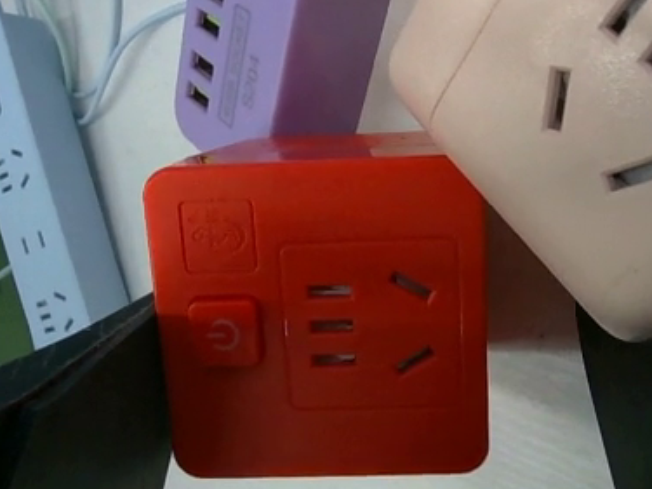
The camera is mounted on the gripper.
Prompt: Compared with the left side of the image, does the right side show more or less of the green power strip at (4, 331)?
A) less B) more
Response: A

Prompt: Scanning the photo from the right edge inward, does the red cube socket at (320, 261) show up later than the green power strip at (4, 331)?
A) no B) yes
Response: A

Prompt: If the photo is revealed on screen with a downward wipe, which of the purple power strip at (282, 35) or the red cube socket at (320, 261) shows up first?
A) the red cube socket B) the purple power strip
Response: B

